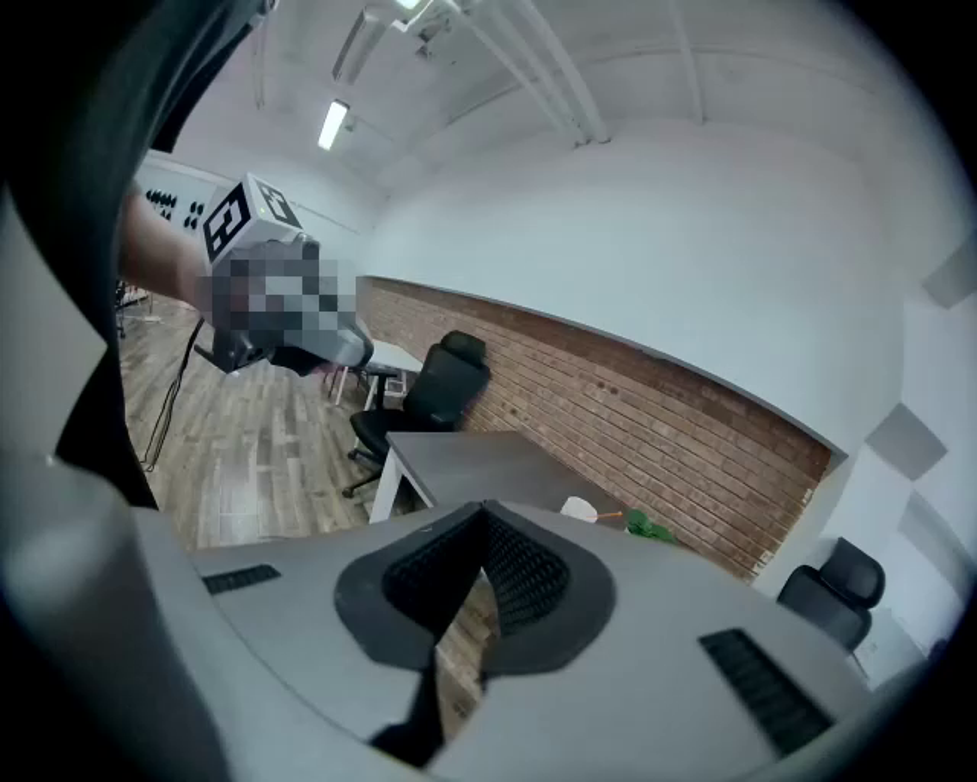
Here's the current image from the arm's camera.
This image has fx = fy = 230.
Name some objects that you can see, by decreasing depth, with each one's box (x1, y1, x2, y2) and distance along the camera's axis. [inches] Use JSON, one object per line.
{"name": "white table", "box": [333, 341, 423, 409], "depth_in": 67.4}
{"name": "black office chair", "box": [342, 331, 490, 498], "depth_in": 60.8}
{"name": "green plastic object", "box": [624, 509, 678, 544], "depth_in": 21.4}

